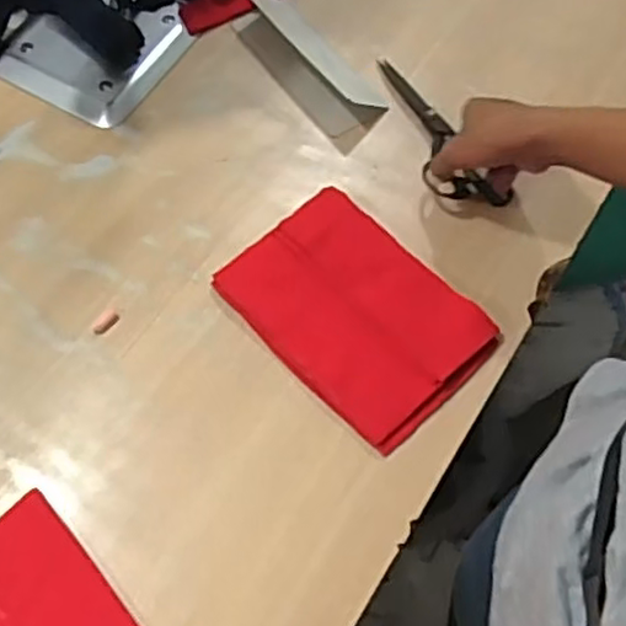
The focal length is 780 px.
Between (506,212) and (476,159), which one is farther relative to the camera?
(506,212)

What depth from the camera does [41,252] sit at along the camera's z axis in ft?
2.406

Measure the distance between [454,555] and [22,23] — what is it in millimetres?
1037

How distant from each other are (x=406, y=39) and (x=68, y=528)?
61.8 centimetres

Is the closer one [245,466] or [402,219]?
[245,466]

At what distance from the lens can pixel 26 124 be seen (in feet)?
2.650

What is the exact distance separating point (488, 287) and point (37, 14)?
0.604m

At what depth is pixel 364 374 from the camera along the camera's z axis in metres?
0.689

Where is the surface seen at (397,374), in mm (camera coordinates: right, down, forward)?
(70, 50, 687)

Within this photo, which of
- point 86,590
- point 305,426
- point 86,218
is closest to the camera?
point 86,590

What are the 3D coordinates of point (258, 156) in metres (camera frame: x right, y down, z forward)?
(-0.056, -0.163, 0.800)

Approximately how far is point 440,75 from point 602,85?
17.3 centimetres

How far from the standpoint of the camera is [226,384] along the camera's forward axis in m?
0.692

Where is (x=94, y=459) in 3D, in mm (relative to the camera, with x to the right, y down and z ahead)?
(-183, 121, 655)

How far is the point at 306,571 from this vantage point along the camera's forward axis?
637 mm

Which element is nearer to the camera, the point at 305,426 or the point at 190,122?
the point at 305,426

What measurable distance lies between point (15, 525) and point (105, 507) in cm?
7.2

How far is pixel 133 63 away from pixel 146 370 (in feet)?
1.244

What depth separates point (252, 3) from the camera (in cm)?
86.2

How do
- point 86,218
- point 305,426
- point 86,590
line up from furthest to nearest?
point 86,218, point 305,426, point 86,590

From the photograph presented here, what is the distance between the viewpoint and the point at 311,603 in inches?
24.69

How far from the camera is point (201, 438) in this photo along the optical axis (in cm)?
67.2

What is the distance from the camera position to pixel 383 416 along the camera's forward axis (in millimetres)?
676
